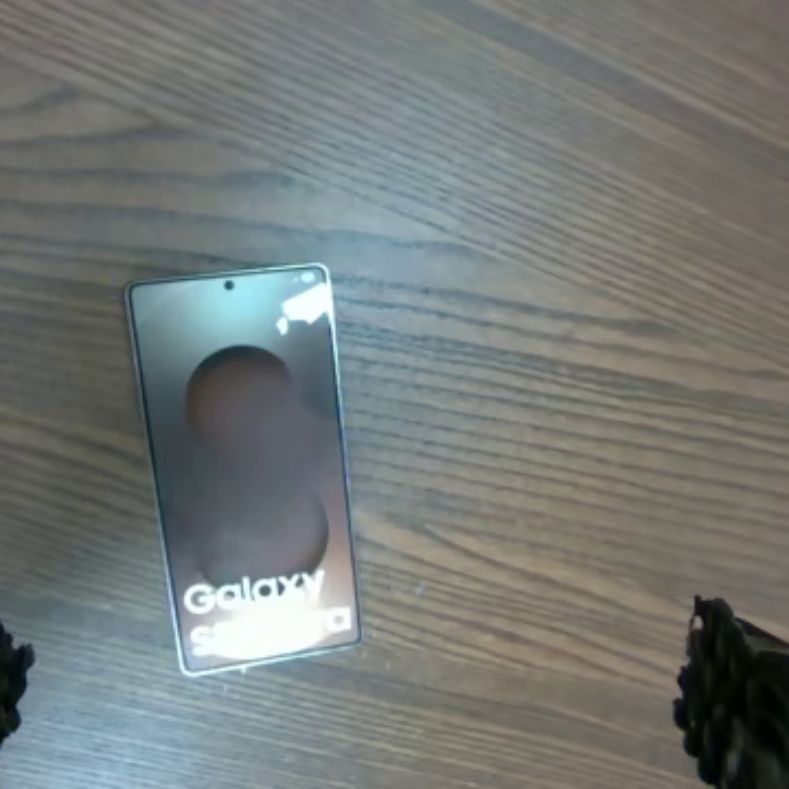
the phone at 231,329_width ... 7.7 centimeters
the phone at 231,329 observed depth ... 27.6 centimeters
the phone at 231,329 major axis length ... 16.1 centimeters
